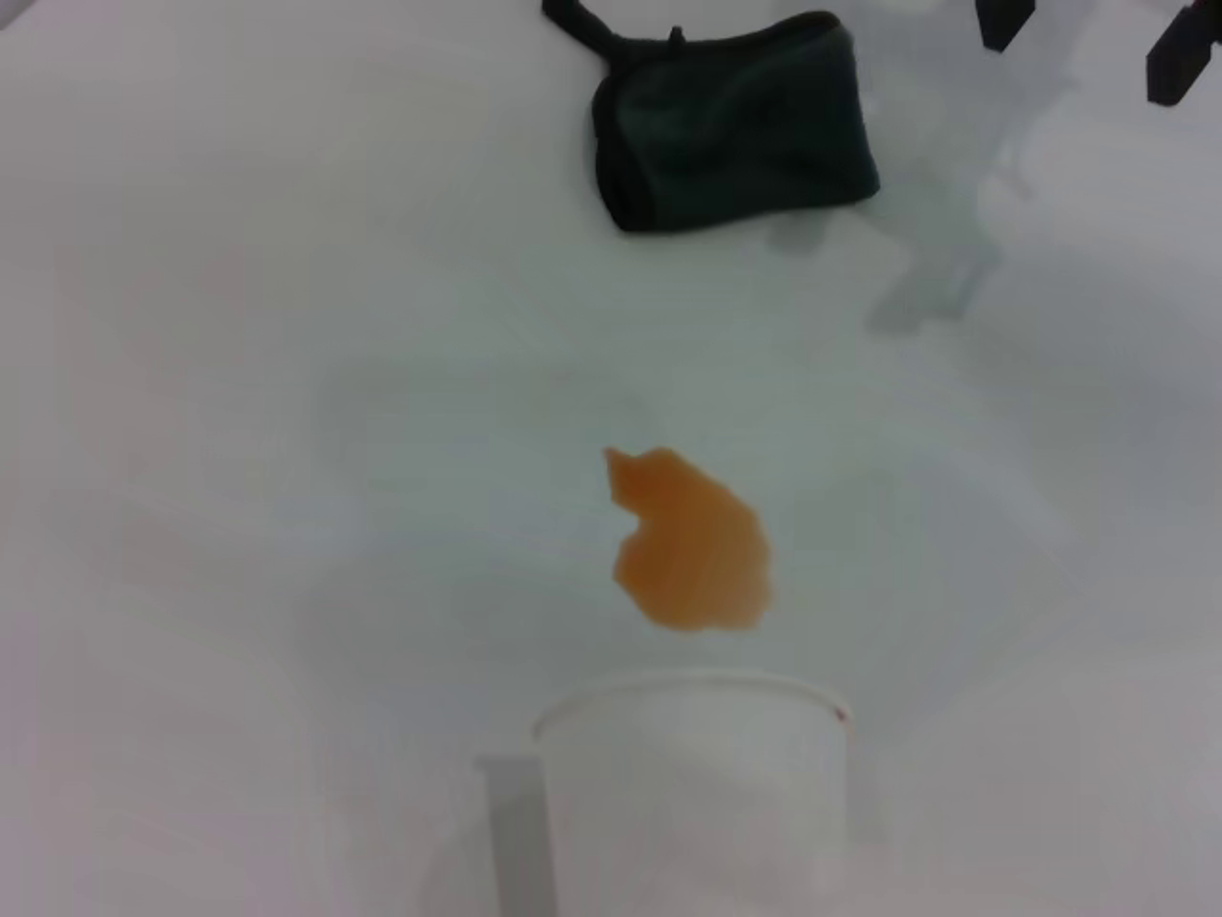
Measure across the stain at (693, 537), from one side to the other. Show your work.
Actual size ≈ 4.4 cm
Opposite edges: (624, 540), (764, 535)
Size in the image = √((764 − 624)² + (540 − 535)²) = 140 px
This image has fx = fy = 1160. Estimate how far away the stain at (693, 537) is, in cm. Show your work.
Depth = focal length × actual size ÷ size in the image = 1160 × 4.4 ÷ 140 = 36.5 cm
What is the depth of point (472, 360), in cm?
38.3
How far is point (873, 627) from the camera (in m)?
0.344
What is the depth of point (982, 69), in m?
0.530
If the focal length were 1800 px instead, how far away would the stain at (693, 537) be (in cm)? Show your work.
Depth = focal length × actual size ÷ size in the image = 1800 × 4.4 ÷ 140 = 56.6 cm
